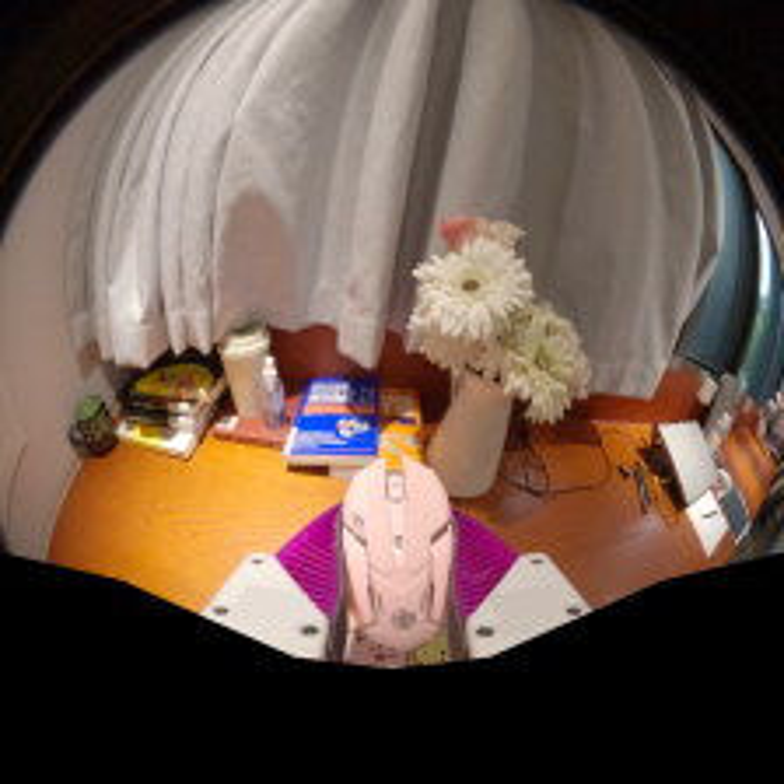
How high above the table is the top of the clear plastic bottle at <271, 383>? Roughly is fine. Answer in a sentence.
Its top is 150 mm up.

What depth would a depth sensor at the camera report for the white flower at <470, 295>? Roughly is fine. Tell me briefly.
Approximately 269 mm.

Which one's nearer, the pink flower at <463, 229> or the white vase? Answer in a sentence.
The closer one is the pink flower.

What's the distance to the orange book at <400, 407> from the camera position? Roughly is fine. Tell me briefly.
Somewhere near 574 mm.

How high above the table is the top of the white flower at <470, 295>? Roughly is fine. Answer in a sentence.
It reaches 362 mm.

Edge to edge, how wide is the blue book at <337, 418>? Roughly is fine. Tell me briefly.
Around 137 mm across.

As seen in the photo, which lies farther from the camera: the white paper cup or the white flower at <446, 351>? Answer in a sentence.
I think the white paper cup.

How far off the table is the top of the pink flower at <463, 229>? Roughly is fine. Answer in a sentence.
It reaches 386 mm.

